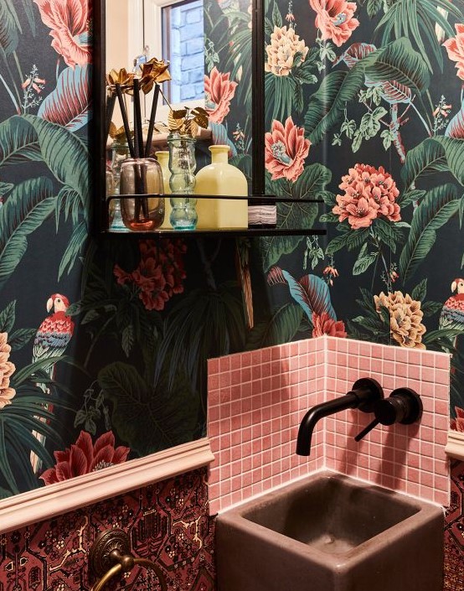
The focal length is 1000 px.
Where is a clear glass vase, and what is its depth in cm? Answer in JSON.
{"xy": [183, 182], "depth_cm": 176.7}
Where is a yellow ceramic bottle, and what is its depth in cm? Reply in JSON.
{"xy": [221, 186], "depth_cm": 179.3}
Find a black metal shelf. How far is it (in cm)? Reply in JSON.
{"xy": [213, 232], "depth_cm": 172.1}
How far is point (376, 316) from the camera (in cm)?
206.6
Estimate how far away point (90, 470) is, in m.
1.728
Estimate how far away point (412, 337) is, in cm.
200.5
